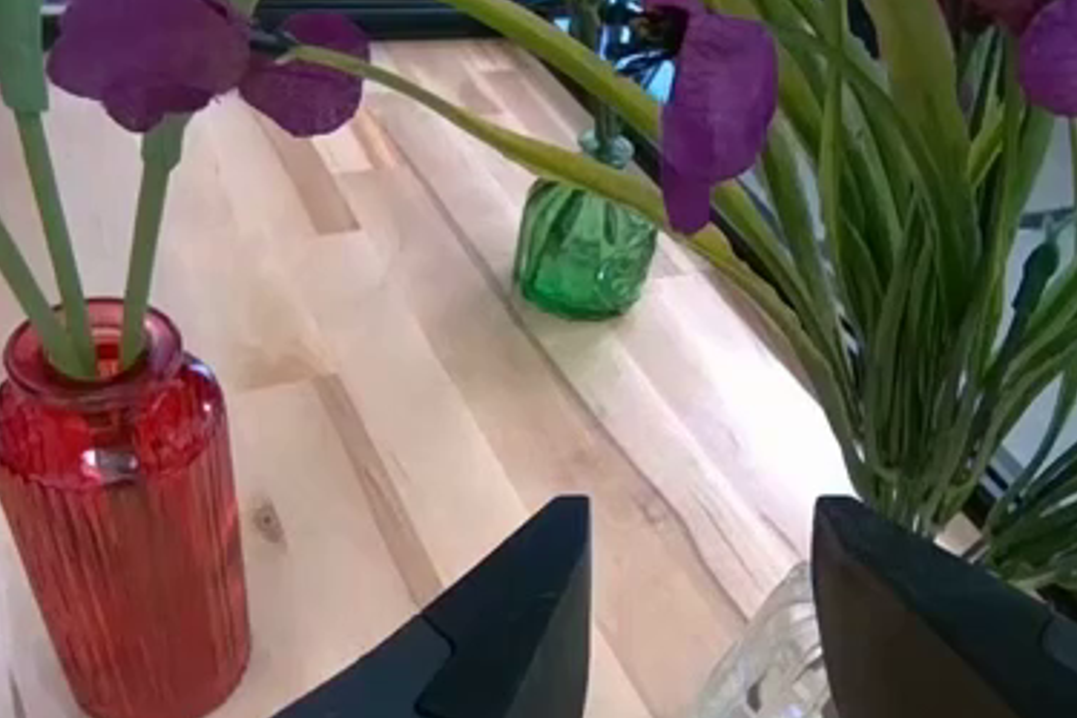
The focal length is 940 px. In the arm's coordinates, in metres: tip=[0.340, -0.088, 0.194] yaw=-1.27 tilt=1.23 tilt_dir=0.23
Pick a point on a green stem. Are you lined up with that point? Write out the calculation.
Green stem: at (38, 150)
Spot straight below the gripper: below the picture
Error right in the picture ≈ -0.129 m
Error up in the picture ≈ 0.104 m
Picture right, in the arm's axes = (cos(yaw), sin(yaw)) = (cos(-1.27), sin(-1.27)) = (0.296, -0.955)
Picture up, in the arm's axes = (-sin(yaw), cos(yaw)) = (0.955, 0.296)
Move = error right · picture right + error up · picture up = -0.129 · (0.296, -0.955) + 0.104 · (0.955, 0.296) = (0.061, 0.154) m
Target = tip + move = (0.340, -0.088) + (0.061, 0.154) = (0.401, 0.066) m
Distance to move = √(0.061² + 0.154²) = 0.166 m
Lined up (within 0.02 m)? 0.166 ≥ 0.02, so no
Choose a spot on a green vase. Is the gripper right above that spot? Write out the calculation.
Green vase: at (587, 236)
Spot straight below the gripper: below the picture
Error right in the picture ≈ -0.003 m
Error up in the picture ≈ 0.308 m
Picture right, in the arm's axes = (cos(yaw), sin(yaw)) = (cos(-1.27), sin(-1.27)) = (0.296, -0.955)
Picture up, in the arm's axes = (-sin(yaw), cos(yaw)) = (0.955, 0.296)
Move = error right · picture right + error up · picture up = -0.003 · (0.296, -0.955) + 0.308 · (0.955, 0.296) = (0.293, 0.094) m
Target = tip + move = (0.340, -0.088) + (0.293, 0.094) = (0.633, 0.006) m
Distance to move = √(0.293² + 0.094²) = 0.308 m
Lined up (within 0.02 m)? 0.308 ≥ 0.02, so no
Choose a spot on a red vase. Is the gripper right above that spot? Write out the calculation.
Red vase: at (107, 449)
Spot straight below the gripper: below the picture
Error right in the picture ≈ -0.116 m
Error up in the picture ≈ 0.081 m
Picture right, in the arm's axes = (cos(yaw), sin(yaw)) = (cos(-1.27), sin(-1.27)) = (0.296, -0.955)
Picture up, in the arm's axes = (-sin(yaw), cos(yaw)) = (0.955, 0.296)
Move = error right · picture right + error up · picture up = -0.116 · (0.296, -0.955) + 0.081 · (0.955, 0.296) = (0.043, 0.135) m
Target = tip + move = (0.340, -0.088) + (0.043, 0.135) = (0.383, 0.047) m
Distance to move = √(0.043² + 0.135²) = 0.142 m
Lined up (within 0.02 m)? 0.142 ≥ 0.02, so no
